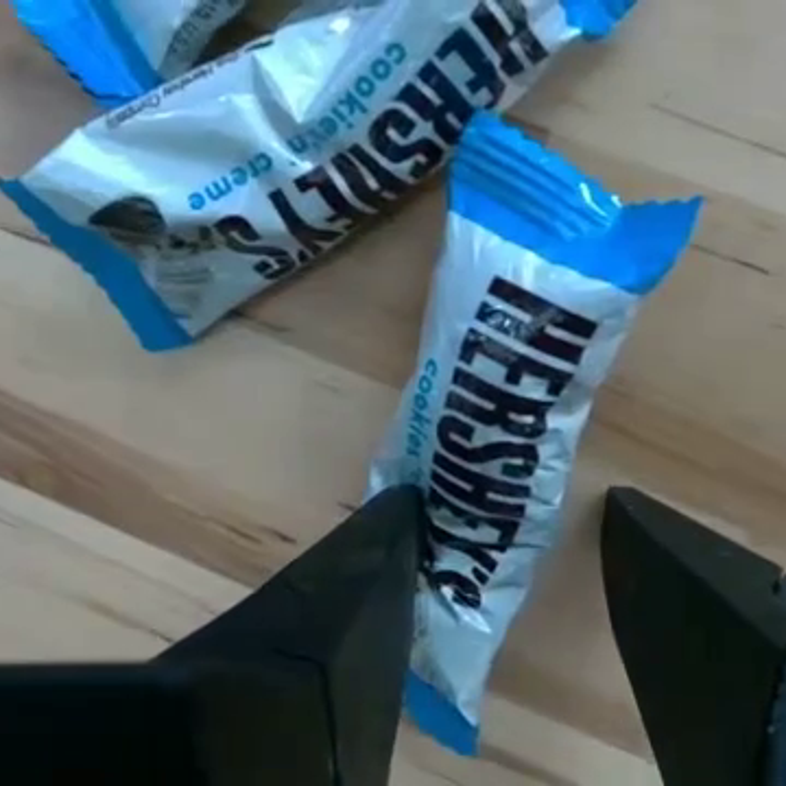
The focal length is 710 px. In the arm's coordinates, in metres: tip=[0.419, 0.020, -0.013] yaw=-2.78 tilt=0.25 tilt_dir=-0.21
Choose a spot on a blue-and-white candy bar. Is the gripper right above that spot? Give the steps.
Blue-and-white candy bar: at (498, 426)
Where the gripper would land: (519, 513)
Error right in the picture ≈ -0.001 m
Error up in the picture ≈ 0.018 m
Picture right, in the arm's axes = (cos(yaw), sin(yaw)) = (cos(-2.78), sin(-2.78)) = (-0.935, -0.354)
Picture up, in the arm's axes = (-sin(yaw), cos(yaw)) = (0.354, -0.935)
Move = error right · picture right + error up · picture up = -0.001 · (-0.935, -0.354) + 0.018 · (0.354, -0.935) = (0.007, -0.016) m
New position = tip + move = (0.419, 0.020) + (0.007, -0.016) = (0.426, 0.004) m
Distance to move = √(0.007² + (-0.016)²) = 0.017 m
Lined up (within 0.02 m)? 0.017 < 0.02, so yes
